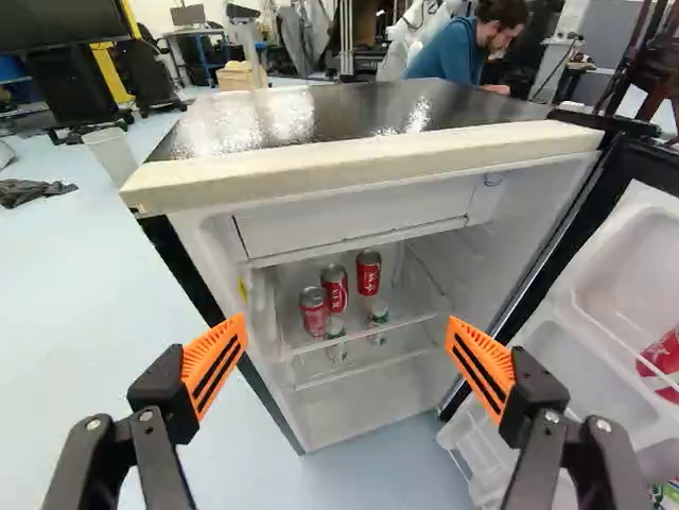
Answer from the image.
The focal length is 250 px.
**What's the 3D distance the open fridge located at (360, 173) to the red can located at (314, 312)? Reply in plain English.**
Around 33 cm.

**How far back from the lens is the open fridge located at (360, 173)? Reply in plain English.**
21 cm.

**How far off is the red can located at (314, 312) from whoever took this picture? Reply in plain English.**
The camera is 48 cm from the red can located at (314, 312).

